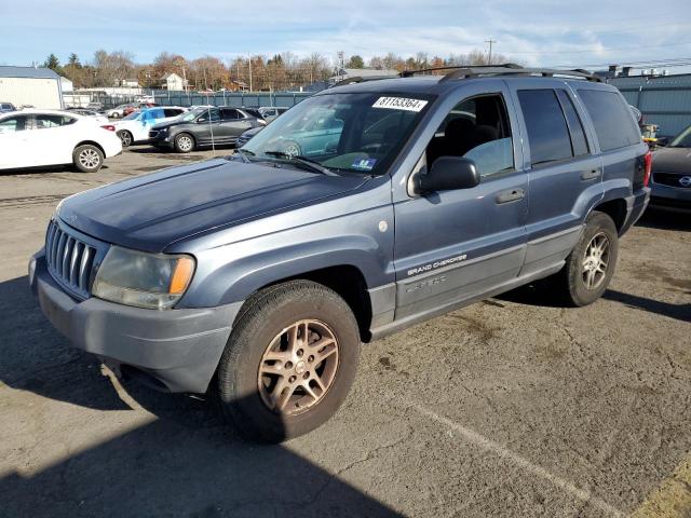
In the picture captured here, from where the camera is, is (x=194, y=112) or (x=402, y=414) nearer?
(x=402, y=414)

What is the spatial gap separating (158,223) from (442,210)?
1628mm

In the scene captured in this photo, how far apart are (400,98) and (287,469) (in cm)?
236

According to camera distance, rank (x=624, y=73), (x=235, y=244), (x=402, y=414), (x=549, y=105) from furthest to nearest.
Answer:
(x=624, y=73)
(x=549, y=105)
(x=402, y=414)
(x=235, y=244)

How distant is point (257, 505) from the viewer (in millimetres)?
2514

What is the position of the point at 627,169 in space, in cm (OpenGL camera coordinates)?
(244, 77, -483)

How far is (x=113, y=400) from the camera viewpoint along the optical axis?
334 cm

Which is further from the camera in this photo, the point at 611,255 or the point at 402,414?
the point at 611,255

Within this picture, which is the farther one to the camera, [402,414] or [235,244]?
[402,414]

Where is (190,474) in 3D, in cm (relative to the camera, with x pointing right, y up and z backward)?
(-75, -105, -272)

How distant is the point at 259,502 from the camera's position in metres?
2.53

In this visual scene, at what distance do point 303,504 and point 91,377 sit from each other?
1832 millimetres

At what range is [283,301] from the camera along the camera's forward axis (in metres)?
2.75

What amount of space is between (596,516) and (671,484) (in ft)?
1.65

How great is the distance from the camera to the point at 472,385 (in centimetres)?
356

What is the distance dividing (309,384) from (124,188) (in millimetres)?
1729

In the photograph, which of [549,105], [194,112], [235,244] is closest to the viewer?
[235,244]

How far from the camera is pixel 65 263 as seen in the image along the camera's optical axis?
3000 mm

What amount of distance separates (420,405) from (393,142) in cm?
158

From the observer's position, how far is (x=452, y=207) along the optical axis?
11.2 feet

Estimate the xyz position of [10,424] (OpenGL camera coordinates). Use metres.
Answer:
(-1.86, -0.92, -3.10)

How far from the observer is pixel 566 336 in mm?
4305

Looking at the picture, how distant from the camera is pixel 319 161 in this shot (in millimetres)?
3568
